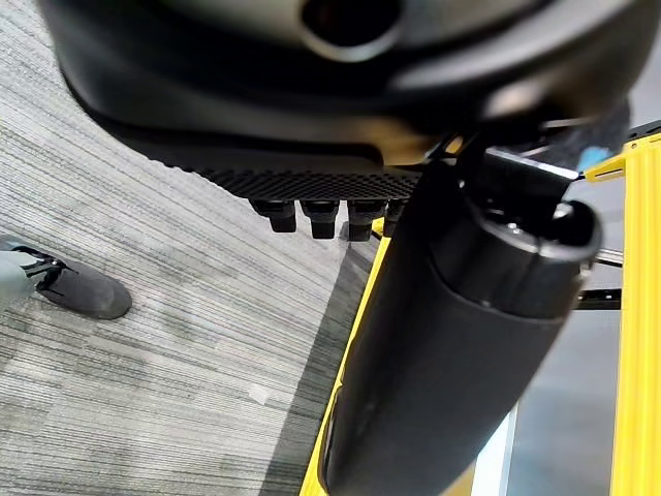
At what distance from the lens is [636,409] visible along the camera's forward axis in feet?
0.996

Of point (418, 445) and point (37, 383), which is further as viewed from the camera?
point (37, 383)

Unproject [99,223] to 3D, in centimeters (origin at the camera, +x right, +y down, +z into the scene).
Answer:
(-39.6, -5.9, 50.4)

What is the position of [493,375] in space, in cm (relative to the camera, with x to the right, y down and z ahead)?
(3.5, 2.7, 7.3)

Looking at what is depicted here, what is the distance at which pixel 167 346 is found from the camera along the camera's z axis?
54.6 cm

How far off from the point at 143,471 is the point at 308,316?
392 millimetres

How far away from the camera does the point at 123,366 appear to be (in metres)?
0.504

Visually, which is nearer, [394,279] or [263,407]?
[394,279]

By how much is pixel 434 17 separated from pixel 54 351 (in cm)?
62.5

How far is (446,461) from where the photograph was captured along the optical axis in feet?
0.294

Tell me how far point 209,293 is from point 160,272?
0.091 metres

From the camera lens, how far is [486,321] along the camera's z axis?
0.068 metres

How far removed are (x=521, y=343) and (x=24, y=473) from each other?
2.159 ft

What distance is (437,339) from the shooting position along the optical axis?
0.073 metres

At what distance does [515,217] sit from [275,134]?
1.97 inches

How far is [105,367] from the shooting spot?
49.1 centimetres

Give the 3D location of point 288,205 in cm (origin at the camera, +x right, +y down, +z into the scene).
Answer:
(-2.8, -2.7, 15.4)

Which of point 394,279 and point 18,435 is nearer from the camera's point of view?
point 394,279

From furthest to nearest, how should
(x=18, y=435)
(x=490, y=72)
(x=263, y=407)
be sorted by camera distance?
(x=263, y=407) → (x=18, y=435) → (x=490, y=72)

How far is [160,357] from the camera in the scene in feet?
1.765

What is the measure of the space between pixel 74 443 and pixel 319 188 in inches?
24.07

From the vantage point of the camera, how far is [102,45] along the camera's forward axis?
0.044 metres

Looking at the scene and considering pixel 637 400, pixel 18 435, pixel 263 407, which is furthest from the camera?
pixel 263 407
